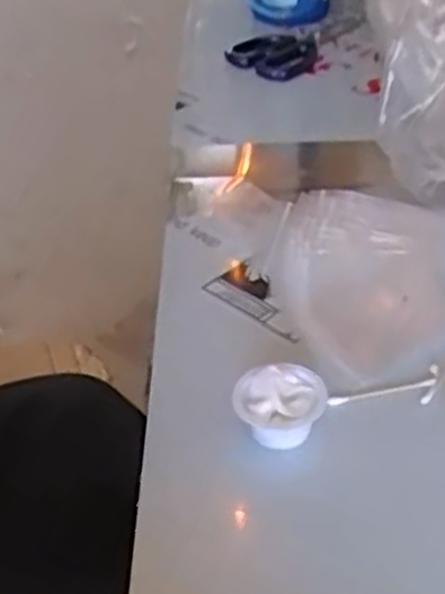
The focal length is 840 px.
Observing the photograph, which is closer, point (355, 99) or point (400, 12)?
point (400, 12)

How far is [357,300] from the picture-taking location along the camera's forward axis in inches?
23.01

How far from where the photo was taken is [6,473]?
517mm

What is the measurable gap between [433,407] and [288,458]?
0.314 feet

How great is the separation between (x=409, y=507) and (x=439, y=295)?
0.181m

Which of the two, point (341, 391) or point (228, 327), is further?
point (228, 327)

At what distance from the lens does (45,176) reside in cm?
174.5

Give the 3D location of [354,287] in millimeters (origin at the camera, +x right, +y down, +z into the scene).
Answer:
(94, -6, 592)

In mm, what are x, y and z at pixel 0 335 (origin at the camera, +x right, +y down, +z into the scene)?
(-334, 61, 1292)

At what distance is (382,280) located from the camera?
595 millimetres

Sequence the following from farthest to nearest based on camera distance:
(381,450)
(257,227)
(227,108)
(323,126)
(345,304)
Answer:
(227,108)
(323,126)
(257,227)
(345,304)
(381,450)

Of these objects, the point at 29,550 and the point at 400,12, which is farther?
the point at 400,12

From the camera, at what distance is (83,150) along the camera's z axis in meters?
1.780

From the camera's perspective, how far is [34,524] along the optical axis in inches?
20.31

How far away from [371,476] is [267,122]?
531 millimetres

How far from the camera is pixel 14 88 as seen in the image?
1993 millimetres

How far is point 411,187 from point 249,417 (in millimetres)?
275

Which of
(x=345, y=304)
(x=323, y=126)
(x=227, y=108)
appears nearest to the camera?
(x=345, y=304)

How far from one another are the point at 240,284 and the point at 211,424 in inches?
4.99

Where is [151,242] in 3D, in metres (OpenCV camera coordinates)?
(-0.116, -0.086, 1.415)

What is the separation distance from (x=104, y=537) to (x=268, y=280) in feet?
0.721

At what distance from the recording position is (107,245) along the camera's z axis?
146.3 cm

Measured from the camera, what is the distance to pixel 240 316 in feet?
1.941
